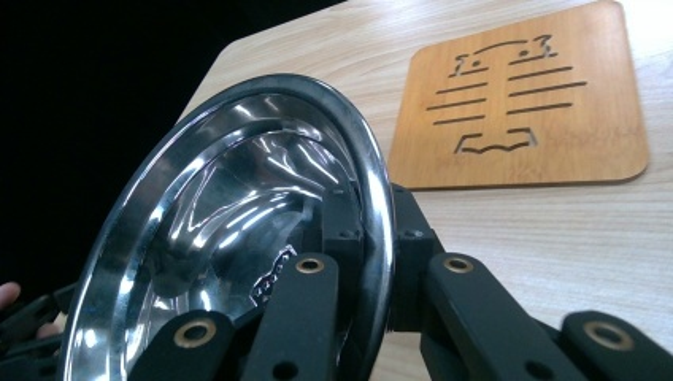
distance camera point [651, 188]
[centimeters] 16.2 cm
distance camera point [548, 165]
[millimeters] 189 mm
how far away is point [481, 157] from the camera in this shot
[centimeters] 21.3 cm
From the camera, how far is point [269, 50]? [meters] 0.459 m
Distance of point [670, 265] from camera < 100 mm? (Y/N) N
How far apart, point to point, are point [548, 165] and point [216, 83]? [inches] 17.2 in
